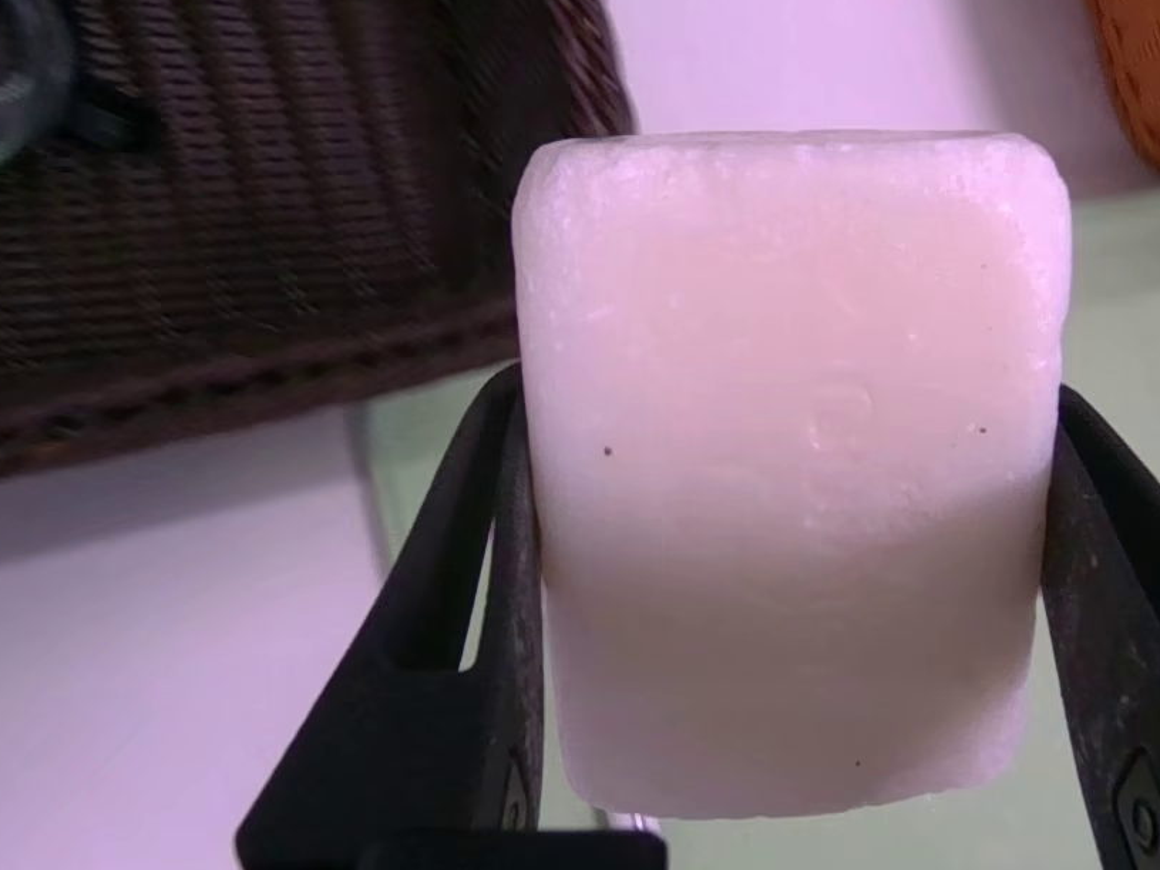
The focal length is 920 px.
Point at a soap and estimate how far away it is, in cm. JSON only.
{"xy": [794, 472], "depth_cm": 11.0}
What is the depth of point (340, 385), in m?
0.231
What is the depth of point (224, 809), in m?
0.292
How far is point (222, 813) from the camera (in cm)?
29.1
